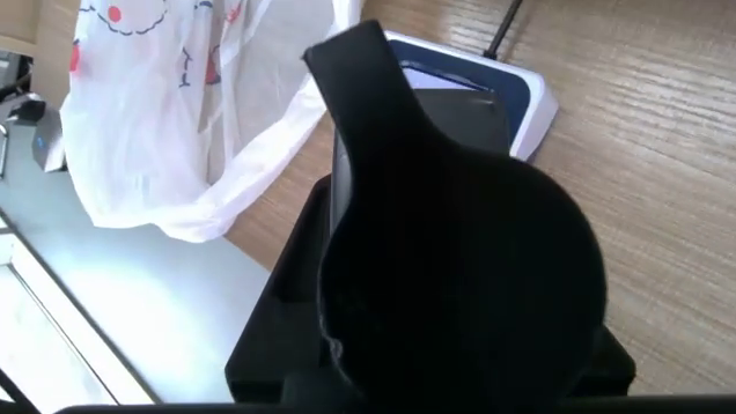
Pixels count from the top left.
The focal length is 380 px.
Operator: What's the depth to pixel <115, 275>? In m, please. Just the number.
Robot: 1.82
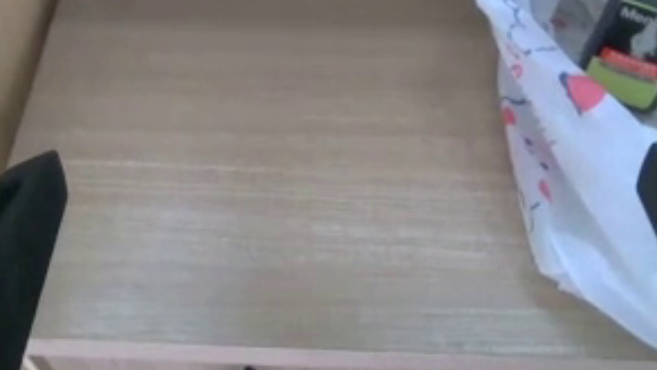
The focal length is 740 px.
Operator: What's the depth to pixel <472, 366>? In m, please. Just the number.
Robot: 0.44
